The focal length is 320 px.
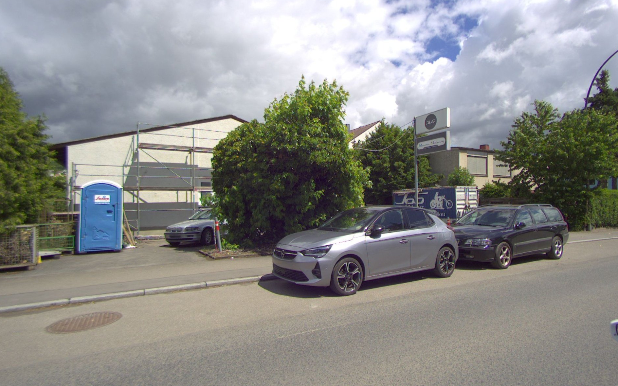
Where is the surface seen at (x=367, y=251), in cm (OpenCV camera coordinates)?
(99, 96, 548)

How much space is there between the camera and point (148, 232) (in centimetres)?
1647

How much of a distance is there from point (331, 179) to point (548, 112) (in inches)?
682

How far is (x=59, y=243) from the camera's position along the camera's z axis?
38.4 ft

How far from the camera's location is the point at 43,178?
11.0m

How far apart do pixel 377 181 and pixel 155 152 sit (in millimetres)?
18931

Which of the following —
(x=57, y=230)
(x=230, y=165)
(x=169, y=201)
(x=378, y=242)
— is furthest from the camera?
(x=169, y=201)

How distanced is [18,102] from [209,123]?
791 centimetres

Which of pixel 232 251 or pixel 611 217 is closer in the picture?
pixel 232 251

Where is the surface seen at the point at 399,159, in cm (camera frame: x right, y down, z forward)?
(831, -301, 2953)

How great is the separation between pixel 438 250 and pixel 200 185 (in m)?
13.3

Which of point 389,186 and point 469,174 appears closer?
point 469,174

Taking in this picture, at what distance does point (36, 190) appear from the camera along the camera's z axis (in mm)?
10774

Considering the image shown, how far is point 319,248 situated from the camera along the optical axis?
5.16 m

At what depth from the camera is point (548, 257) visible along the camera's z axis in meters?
8.66

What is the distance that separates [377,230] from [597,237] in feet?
45.3

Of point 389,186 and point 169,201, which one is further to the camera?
point 389,186

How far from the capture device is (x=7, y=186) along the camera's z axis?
7.18m

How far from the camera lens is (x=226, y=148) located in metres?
9.79

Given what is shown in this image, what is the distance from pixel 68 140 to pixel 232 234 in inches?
423

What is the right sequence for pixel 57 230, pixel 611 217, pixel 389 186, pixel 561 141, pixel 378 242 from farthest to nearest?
pixel 389 186 > pixel 611 217 > pixel 561 141 > pixel 57 230 > pixel 378 242

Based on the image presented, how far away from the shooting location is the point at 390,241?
19.1 ft

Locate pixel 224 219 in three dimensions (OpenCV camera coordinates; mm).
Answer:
(-2670, 797, 10217)
